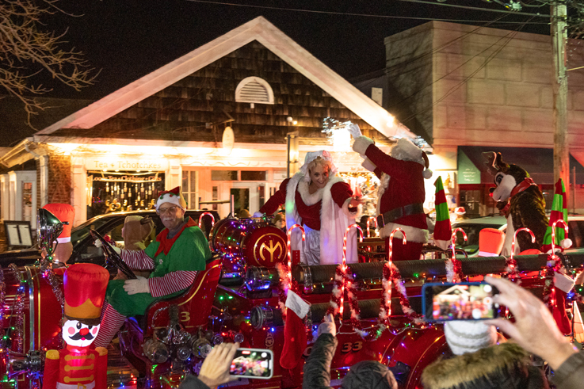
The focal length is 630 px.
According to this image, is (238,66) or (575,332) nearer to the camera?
(575,332)

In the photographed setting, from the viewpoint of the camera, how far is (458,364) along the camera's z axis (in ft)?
7.99

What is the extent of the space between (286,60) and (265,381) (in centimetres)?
1380

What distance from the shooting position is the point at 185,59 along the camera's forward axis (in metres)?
16.0

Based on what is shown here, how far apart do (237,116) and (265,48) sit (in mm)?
2039

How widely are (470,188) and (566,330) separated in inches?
612

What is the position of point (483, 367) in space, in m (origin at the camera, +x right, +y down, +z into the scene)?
(0.73, 0.65, 2.39)

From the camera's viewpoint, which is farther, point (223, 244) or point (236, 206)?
point (236, 206)

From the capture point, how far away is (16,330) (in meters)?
3.96

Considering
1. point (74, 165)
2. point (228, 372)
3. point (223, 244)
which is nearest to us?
point (228, 372)

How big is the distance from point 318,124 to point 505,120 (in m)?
6.83

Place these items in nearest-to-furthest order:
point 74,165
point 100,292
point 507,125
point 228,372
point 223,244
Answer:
point 228,372, point 100,292, point 223,244, point 74,165, point 507,125

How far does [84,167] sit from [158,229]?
8177mm

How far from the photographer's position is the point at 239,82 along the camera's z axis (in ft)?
55.2

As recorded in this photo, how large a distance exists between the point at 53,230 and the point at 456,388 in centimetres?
302

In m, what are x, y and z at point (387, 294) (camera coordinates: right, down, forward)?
(0.66, 0.69, 4.36)

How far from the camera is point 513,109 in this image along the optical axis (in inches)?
810

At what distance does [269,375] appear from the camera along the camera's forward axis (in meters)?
2.25

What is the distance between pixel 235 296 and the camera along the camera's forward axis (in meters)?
4.82

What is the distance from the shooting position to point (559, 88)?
42.2 feet

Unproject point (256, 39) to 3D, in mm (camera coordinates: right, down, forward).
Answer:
(-964, -4201, 16820)

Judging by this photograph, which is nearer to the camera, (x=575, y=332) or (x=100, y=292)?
(x=100, y=292)

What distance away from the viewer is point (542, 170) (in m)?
20.2
